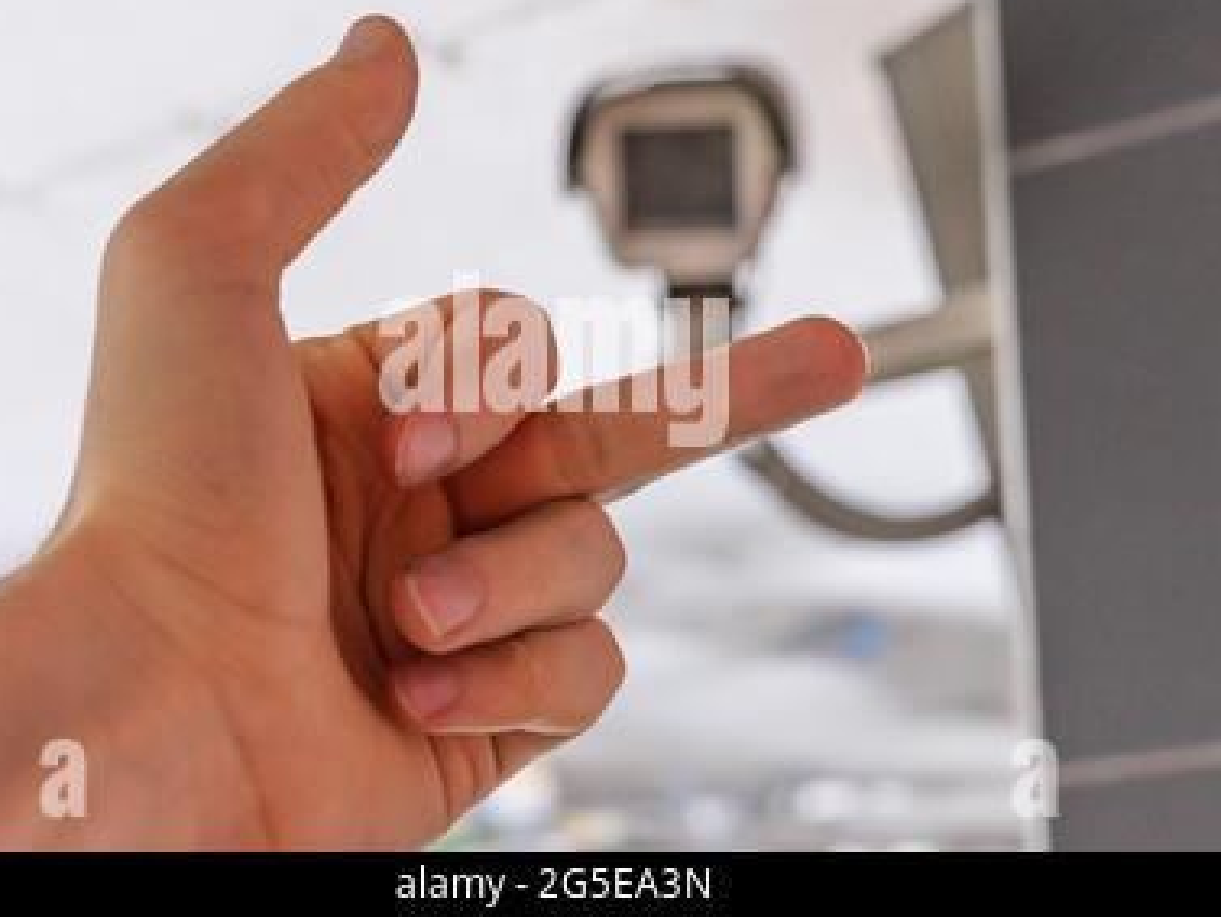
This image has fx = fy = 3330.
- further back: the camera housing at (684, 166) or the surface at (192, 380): The camera housing at (684, 166).
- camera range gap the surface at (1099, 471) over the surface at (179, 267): 0.61 m.
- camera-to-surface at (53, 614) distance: 1.32 m.
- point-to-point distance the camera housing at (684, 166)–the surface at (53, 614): 0.83 m.
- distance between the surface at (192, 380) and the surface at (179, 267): 0.05 m.
